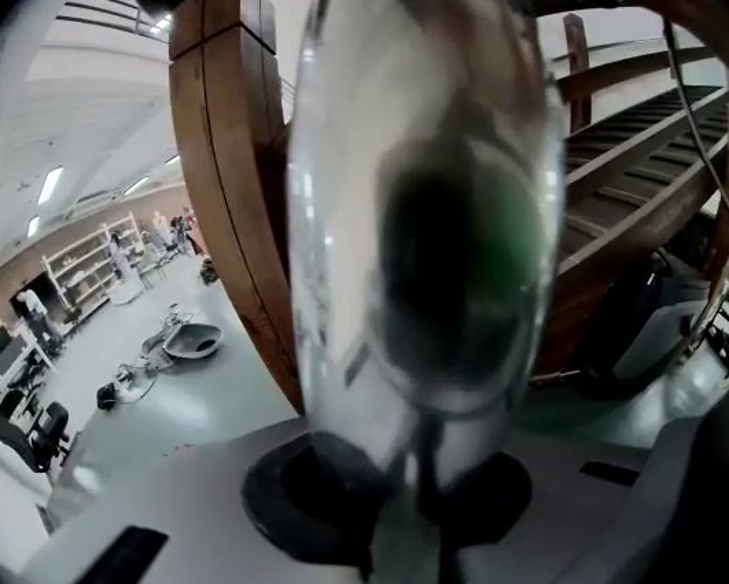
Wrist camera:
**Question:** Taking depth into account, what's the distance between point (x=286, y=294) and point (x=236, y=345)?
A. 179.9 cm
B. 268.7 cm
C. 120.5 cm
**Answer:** C.

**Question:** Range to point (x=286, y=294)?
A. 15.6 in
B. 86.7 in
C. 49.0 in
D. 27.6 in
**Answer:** A.

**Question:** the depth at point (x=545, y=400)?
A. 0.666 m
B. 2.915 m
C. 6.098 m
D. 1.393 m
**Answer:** A.

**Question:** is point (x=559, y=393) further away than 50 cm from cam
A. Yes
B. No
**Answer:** A.

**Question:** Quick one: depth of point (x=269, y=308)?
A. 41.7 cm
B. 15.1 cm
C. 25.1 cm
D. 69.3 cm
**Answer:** A.

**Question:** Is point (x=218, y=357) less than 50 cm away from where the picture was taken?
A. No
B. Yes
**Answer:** A.

